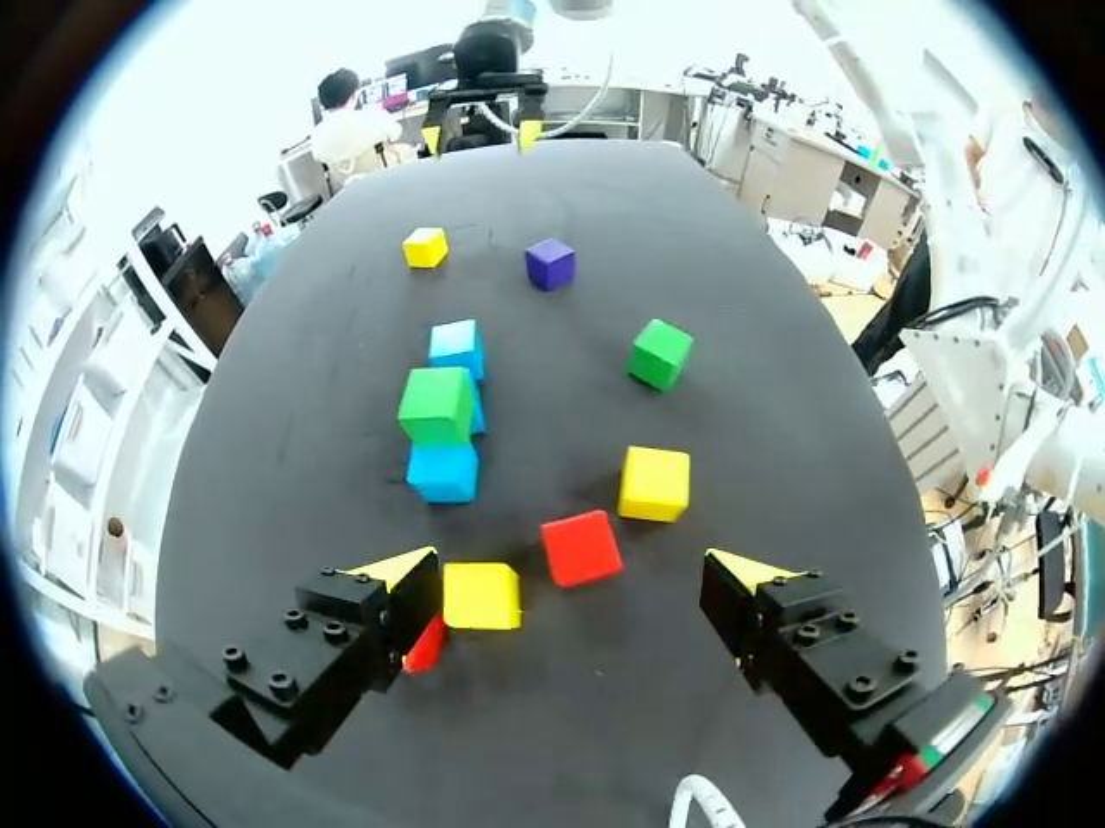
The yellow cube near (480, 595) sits 6 inches from the camera.
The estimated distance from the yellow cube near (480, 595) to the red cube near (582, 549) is 2 inches.
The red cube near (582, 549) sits 6 inches from the camera.
